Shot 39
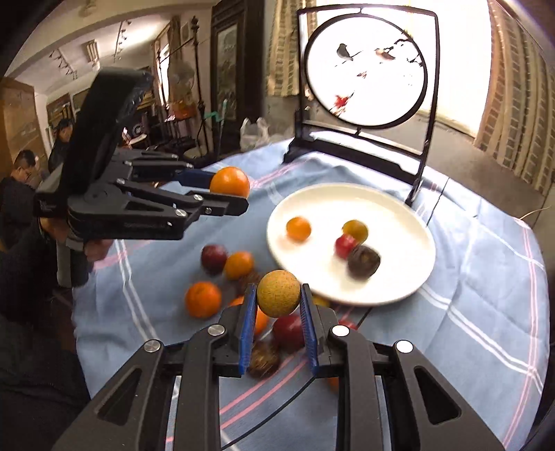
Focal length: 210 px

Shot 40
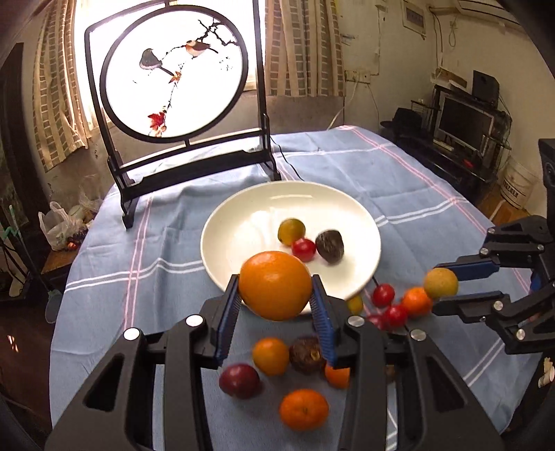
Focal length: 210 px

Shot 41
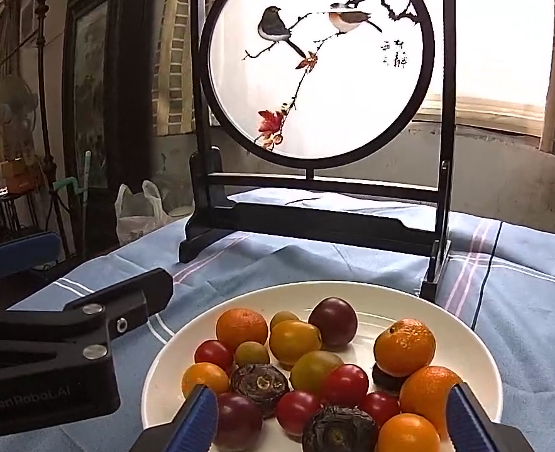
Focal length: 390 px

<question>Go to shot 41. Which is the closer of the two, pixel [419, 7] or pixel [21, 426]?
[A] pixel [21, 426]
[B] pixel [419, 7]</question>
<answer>A</answer>
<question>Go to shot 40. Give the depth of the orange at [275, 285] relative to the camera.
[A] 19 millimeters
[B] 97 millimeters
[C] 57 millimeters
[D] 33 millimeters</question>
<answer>B</answer>
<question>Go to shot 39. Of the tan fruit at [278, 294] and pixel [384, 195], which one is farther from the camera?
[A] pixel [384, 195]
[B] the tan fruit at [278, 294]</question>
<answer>A</answer>
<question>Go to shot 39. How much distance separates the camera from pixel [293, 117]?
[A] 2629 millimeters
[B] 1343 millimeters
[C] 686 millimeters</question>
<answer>B</answer>
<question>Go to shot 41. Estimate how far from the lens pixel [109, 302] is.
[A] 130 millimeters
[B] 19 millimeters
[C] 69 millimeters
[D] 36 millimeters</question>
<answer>A</answer>
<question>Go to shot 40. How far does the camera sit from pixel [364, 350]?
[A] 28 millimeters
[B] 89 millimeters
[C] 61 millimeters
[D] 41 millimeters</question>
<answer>C</answer>
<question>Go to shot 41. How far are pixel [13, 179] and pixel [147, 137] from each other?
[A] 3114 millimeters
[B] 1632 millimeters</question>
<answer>B</answer>
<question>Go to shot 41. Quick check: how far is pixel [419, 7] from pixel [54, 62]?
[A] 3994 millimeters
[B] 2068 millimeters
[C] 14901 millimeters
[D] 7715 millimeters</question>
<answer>B</answer>
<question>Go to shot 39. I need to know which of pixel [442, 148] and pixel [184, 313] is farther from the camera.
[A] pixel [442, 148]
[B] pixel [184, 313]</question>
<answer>A</answer>
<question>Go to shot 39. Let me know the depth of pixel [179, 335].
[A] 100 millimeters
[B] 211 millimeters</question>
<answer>B</answer>
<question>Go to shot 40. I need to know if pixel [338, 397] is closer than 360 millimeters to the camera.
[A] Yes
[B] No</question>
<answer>A</answer>
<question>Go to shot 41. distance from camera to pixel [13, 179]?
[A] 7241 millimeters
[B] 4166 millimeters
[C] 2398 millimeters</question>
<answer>C</answer>
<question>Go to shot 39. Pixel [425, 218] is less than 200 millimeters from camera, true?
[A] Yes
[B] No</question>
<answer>B</answer>
